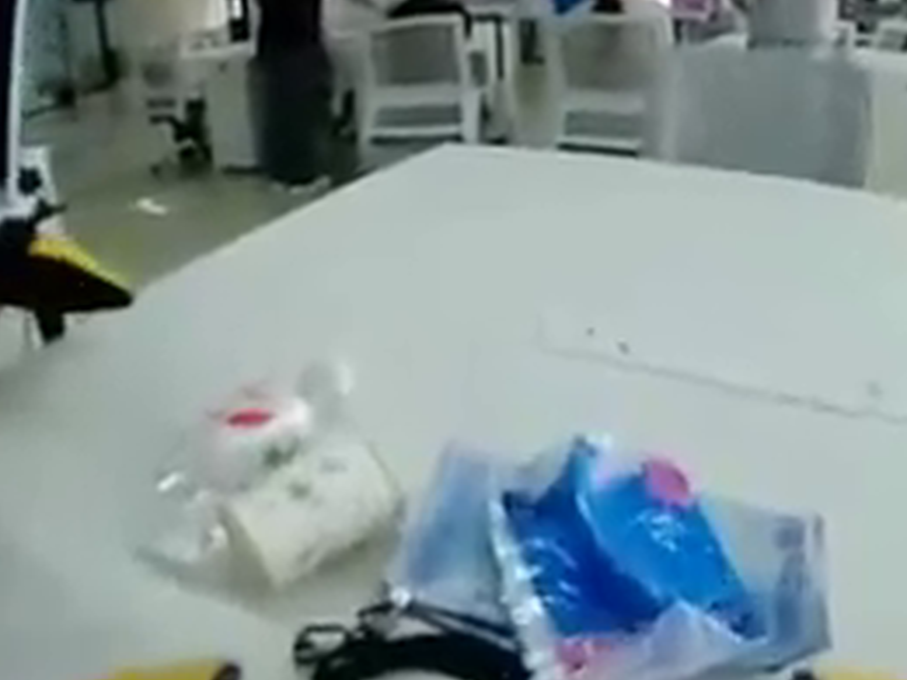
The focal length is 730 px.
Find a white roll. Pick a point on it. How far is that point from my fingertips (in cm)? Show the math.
Where the fingertips would meet: pixel (562, 652), depth ≈ 12.8 cm
White roll: pixel (336, 493), depth ≈ 35.2 cm
Ahead = object depth - fingertip depth = 35.2 - 12.8 = 22.4 cm
Right of the fingertips ≈ -9.3 cm
Down from the fingertips ≈ 1.3 cm
Total distance = sqrt(ahead^2 + right^2 + down^2) = sqrt(22.4^2 + (-9.3)^2 + 1.3^2) = 24.3 cm
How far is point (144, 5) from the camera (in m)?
4.97
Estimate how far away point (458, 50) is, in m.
2.67
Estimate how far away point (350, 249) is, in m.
0.79
